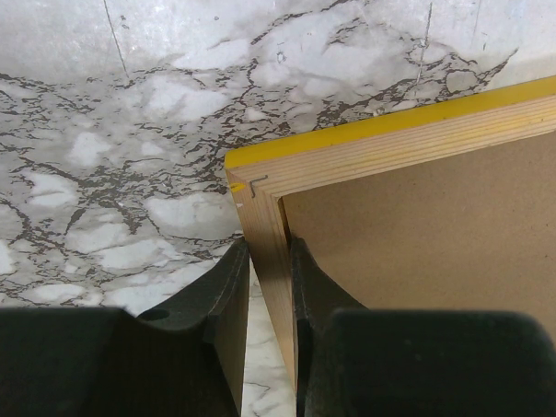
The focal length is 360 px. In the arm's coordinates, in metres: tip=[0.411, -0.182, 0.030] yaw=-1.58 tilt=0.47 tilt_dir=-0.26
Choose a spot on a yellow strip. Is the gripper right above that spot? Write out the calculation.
Yellow strip: at (537, 89)
Spot straight below the gripper: (271, 246)
Gap right in the image ≈ 0.103 m
Gap up in the image ≈ 0.061 m
Image right, in the arm's axes = (cos(yaw), sin(yaw)) = (cos(-1.58), sin(-1.58)) = (-0.009, -1.000)
Image up, in the arm's axes = (-sin(yaw), cos(yaw)) = (1.000, -0.009)
Move = gap right × image right + gap up × image up = 0.103 × (-0.009, -1.000) + 0.061 × (1.000, -0.009) = (0.060, -0.104) m
Goal = tip + move = (0.411, -0.182) + (0.060, -0.104) = (0.471, -0.286) m
Distance to move = √(0.060² + (-0.104)²) = 0.120 m
Lined up (within 0.02 m)? 0.120 ≥ 0.02, so no
